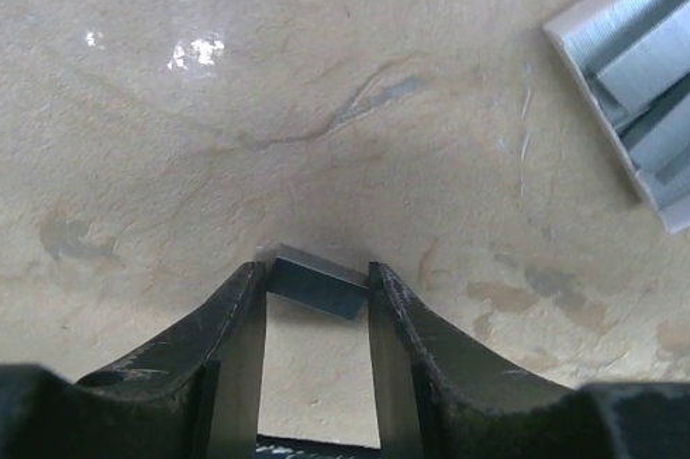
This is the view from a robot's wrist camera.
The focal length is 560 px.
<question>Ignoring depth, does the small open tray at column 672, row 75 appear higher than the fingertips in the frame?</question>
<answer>yes</answer>
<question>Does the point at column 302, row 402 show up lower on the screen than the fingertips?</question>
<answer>yes</answer>
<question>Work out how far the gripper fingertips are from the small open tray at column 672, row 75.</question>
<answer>3.7 inches</answer>
